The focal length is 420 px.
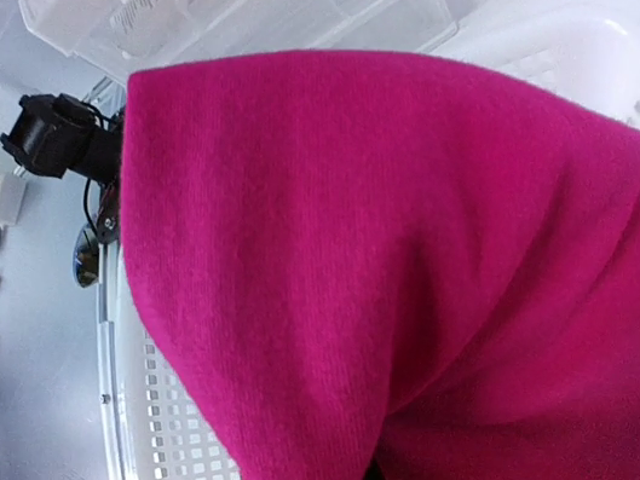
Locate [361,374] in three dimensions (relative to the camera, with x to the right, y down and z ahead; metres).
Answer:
(0.006, 0.021, 0.062)

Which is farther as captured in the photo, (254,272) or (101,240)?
(101,240)

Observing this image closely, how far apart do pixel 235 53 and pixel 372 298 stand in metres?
0.26

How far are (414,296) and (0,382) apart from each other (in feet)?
2.55

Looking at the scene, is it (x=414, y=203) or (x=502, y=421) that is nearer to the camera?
(x=414, y=203)

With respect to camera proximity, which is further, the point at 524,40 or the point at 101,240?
the point at 101,240

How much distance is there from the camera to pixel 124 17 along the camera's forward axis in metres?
0.21

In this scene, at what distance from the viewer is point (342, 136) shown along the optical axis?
7.0 cm

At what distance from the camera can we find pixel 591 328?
0.09 metres

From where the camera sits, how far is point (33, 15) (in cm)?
18.9

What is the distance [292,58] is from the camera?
0.243ft

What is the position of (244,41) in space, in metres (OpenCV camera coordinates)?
(-0.052, -0.138, 0.263)

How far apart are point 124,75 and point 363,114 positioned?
253 millimetres

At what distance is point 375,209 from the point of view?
6.7cm

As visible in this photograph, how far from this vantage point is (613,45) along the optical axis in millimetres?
146

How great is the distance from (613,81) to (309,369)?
7.28 inches

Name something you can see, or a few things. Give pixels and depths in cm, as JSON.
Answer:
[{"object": "magenta garment", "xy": [416, 277], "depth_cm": 7.1}]

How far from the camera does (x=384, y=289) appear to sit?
65mm
